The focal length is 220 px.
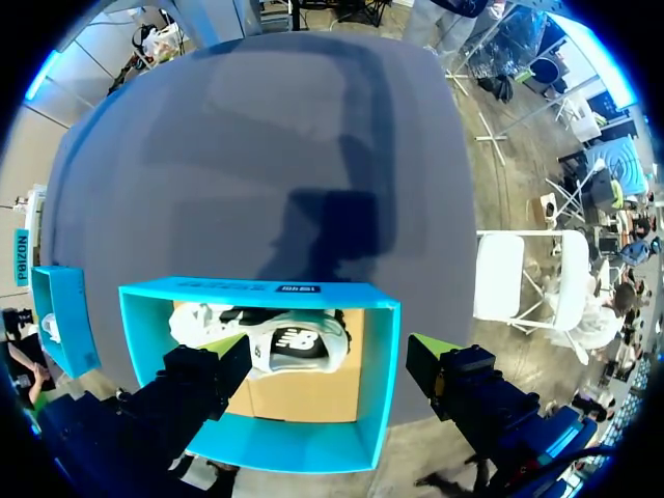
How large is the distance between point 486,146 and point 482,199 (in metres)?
0.469

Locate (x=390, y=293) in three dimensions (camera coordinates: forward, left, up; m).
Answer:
(0.363, -0.103, -0.067)

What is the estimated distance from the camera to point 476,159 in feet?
3.923

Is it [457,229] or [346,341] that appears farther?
[457,229]

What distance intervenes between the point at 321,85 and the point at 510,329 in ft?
6.404

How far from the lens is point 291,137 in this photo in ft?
1.154

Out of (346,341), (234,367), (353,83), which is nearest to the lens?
(234,367)

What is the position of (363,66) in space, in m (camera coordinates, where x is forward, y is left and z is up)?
(0.361, -0.076, 0.427)

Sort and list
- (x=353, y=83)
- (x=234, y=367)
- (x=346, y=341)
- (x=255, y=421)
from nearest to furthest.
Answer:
(x=234, y=367) → (x=346, y=341) → (x=255, y=421) → (x=353, y=83)

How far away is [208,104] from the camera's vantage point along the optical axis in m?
0.339

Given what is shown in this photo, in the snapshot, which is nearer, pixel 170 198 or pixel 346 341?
pixel 346 341

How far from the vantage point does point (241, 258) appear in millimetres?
346

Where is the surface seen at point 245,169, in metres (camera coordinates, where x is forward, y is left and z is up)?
(0.347, 0.150, 0.149)

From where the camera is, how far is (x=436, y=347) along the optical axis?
0.287 feet

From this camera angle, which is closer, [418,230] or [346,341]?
[346,341]

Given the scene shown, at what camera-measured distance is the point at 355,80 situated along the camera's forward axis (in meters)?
0.360

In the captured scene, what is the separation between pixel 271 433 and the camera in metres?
0.300

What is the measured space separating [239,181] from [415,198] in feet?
1.034

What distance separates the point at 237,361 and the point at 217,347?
0.012 metres

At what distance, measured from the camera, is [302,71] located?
352 millimetres

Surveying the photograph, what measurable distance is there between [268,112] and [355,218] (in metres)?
0.269

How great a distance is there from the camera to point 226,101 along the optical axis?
34.2 cm

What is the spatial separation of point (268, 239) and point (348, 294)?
168mm
